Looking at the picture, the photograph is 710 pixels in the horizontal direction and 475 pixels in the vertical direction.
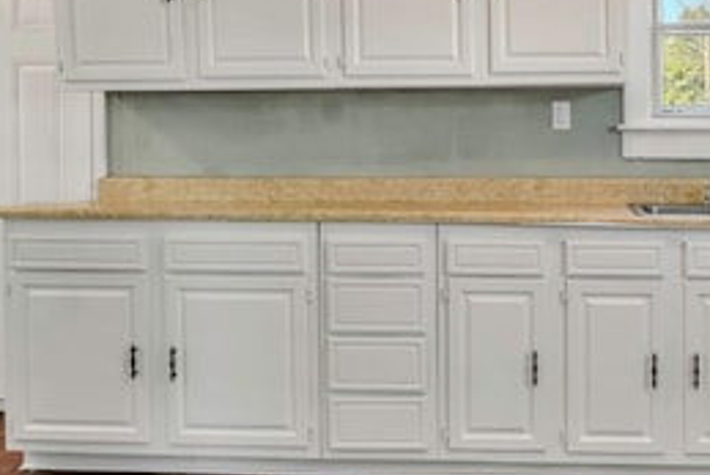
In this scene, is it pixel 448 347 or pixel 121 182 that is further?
pixel 121 182

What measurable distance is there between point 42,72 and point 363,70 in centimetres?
155

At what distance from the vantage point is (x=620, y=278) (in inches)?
95.2

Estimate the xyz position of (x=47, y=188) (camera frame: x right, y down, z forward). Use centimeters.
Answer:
(-124, -24, 365)

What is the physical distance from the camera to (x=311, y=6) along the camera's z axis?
2.83 metres

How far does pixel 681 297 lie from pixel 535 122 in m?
0.90

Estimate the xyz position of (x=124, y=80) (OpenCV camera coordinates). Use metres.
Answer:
(-0.82, -0.60, 3.07)

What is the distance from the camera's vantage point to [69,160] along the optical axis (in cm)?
361

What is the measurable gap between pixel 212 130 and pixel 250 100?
0.65 ft

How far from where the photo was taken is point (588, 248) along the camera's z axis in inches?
95.8

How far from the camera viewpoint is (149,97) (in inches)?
129

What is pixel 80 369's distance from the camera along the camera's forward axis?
3.00 m

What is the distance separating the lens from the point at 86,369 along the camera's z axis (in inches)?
118

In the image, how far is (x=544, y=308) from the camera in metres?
2.50

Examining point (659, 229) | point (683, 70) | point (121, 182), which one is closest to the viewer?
point (659, 229)

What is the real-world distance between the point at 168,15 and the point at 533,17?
4.43ft

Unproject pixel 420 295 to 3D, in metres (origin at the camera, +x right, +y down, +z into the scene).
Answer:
(0.24, 0.18, 2.62)

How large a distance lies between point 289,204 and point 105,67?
0.84 m

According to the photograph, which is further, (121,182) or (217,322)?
(121,182)

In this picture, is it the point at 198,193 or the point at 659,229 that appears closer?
the point at 659,229

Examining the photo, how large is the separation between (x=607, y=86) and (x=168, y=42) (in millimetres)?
1638

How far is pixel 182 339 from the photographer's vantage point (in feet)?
9.44

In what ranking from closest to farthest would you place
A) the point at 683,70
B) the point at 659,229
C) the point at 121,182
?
the point at 659,229 → the point at 683,70 → the point at 121,182
